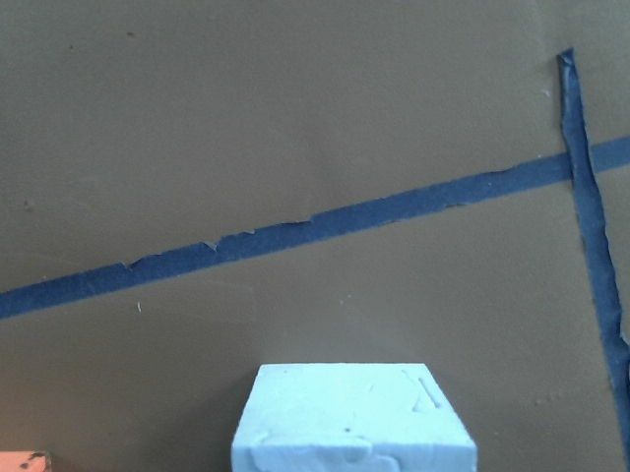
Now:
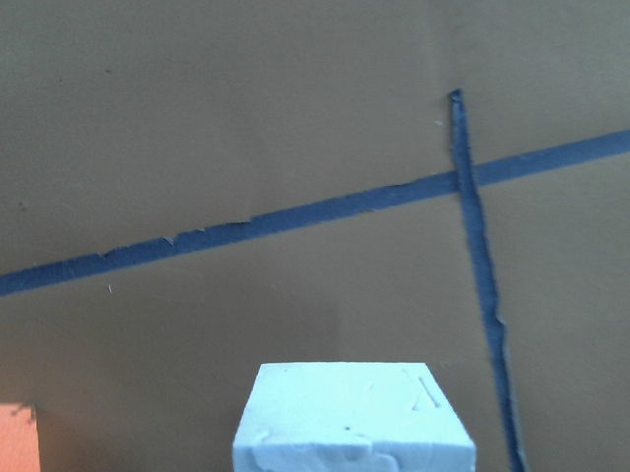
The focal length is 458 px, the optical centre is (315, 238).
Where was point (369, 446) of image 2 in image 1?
moved
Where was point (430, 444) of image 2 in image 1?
moved
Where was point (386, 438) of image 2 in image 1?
moved
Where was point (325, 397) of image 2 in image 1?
moved
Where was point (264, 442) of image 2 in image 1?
moved
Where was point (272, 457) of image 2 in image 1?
moved
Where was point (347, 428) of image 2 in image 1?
moved
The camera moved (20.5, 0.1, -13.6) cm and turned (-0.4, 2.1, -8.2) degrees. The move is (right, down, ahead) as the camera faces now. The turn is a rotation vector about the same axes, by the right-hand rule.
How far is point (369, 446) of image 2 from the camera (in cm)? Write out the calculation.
Match in image 1: it moved, so can't triangulate
Depth by eye ~ 11.8 cm
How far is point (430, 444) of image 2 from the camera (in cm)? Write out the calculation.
Match in image 1: it moved, so can't triangulate
Depth by eye ~ 11.9 cm
